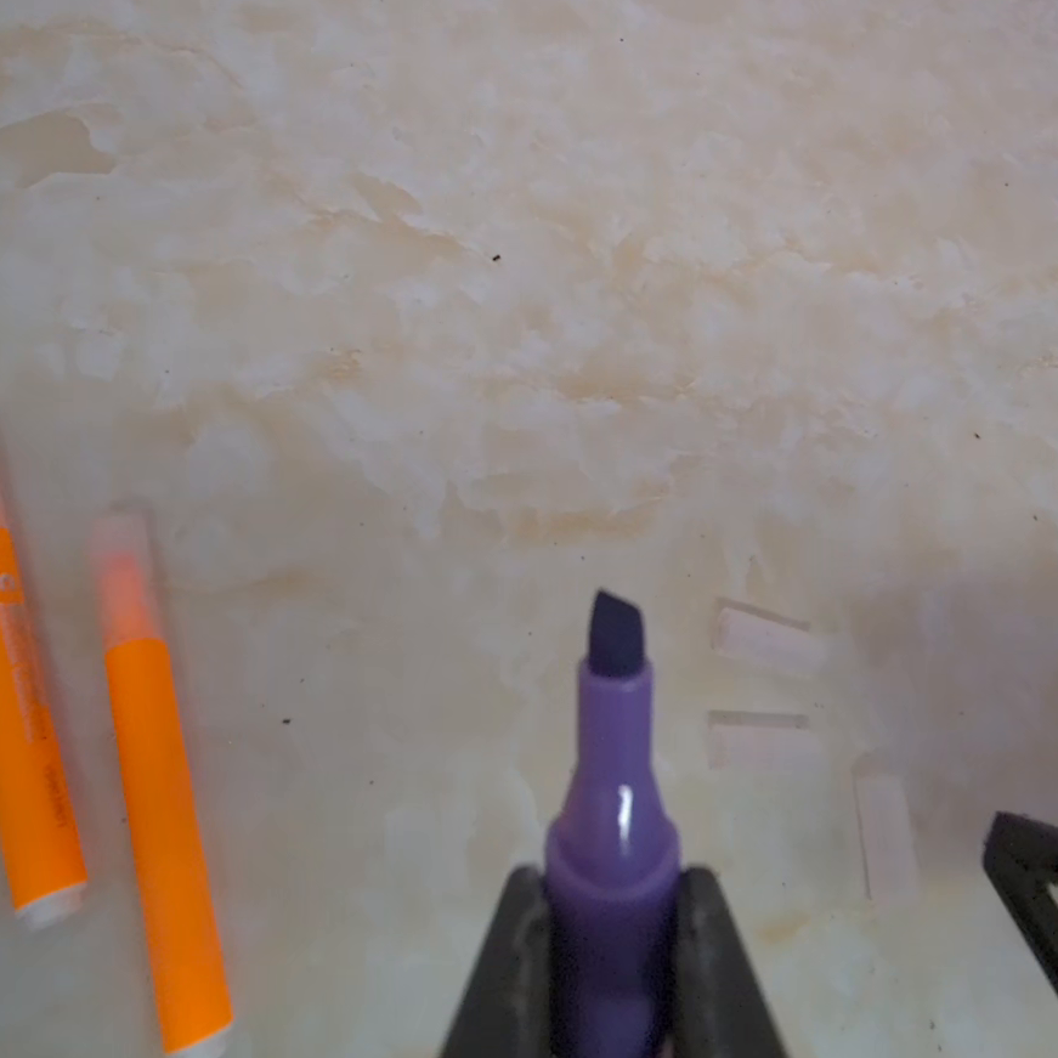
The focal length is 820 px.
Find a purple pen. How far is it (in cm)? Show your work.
Pixel: (607, 837)
Edges: (546, 883), (675, 889)
Apparent span = √((675 - 546)² + (889 - 883)²) = 129 px
True span ≈ 1.3 cm
Distance from the camera = focal length × true span / apparent span = 820 × 1.3 / 129 = 8.3 cm
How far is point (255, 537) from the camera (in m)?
0.254
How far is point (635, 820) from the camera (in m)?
0.082
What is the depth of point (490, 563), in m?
0.271
